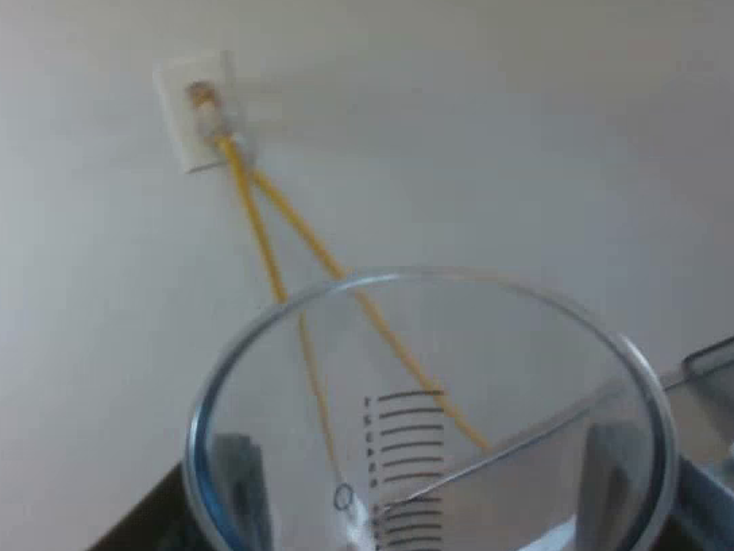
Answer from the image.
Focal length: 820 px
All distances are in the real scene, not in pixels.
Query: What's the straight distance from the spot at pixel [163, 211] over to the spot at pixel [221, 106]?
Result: 13.9 cm
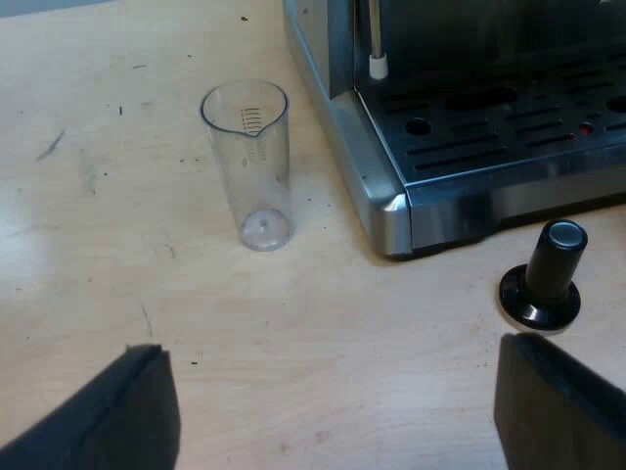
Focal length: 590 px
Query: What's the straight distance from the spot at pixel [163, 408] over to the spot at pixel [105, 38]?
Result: 58.8 cm
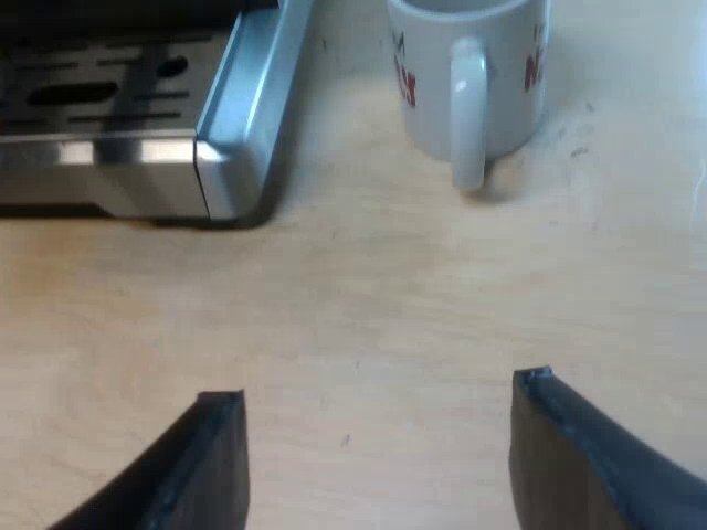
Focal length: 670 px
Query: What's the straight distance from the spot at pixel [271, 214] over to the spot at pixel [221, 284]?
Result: 5.1 cm
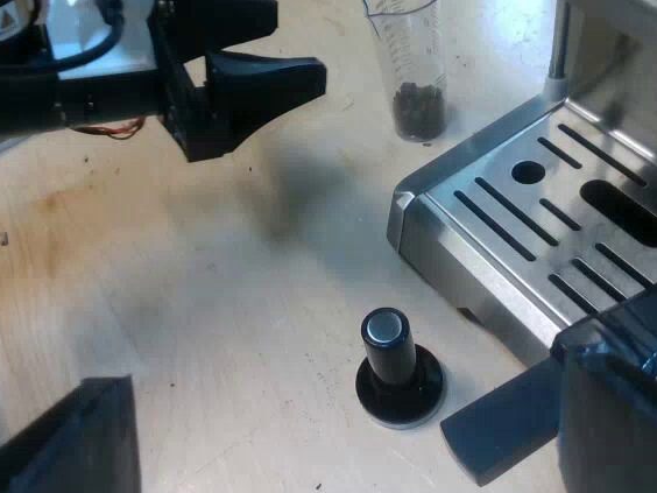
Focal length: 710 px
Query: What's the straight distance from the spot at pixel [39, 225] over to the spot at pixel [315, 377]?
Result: 27.0 cm
